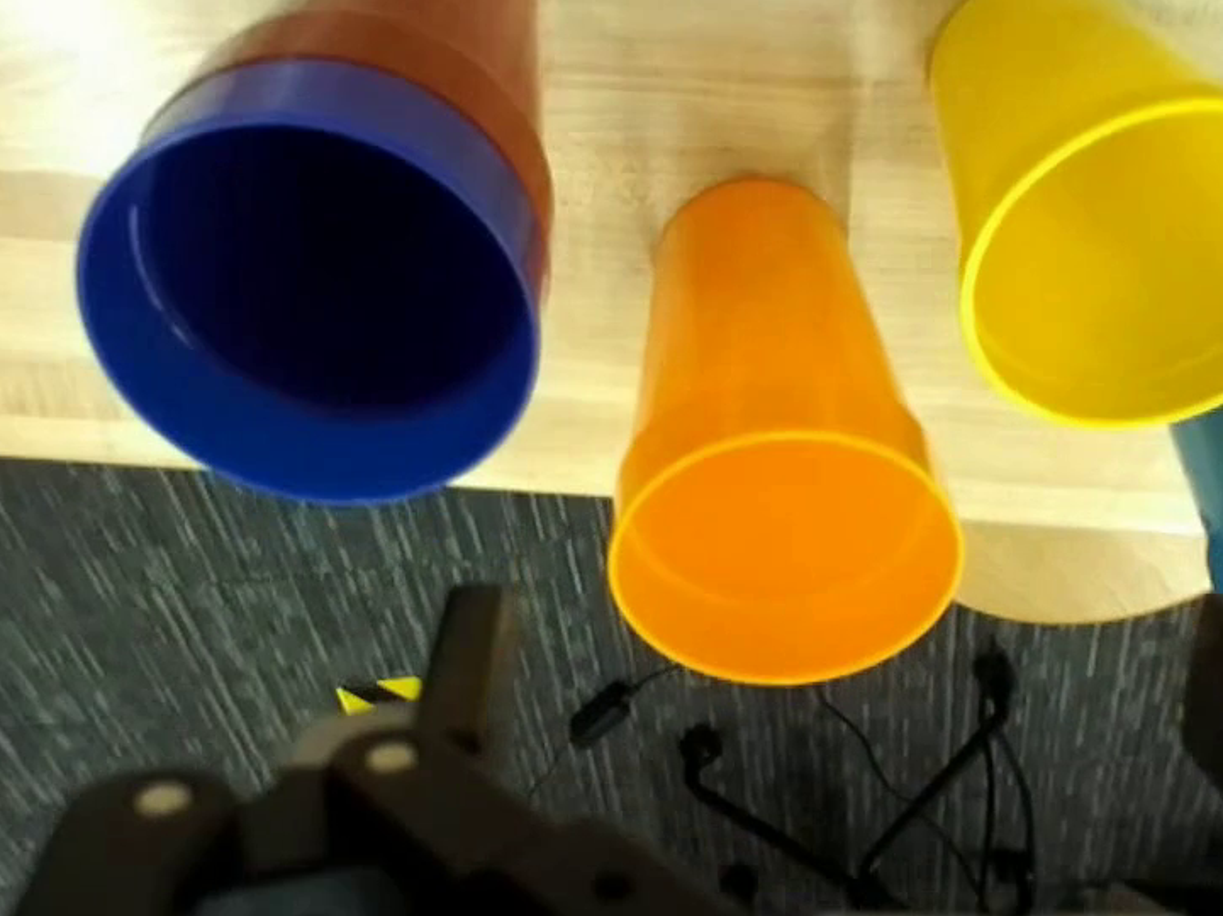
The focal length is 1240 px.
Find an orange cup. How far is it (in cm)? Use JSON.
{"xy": [784, 541], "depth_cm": 36.4}
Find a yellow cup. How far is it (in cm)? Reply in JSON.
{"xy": [1159, 260], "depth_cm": 33.2}
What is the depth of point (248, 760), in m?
2.248
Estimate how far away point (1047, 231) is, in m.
0.358
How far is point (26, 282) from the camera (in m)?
0.443
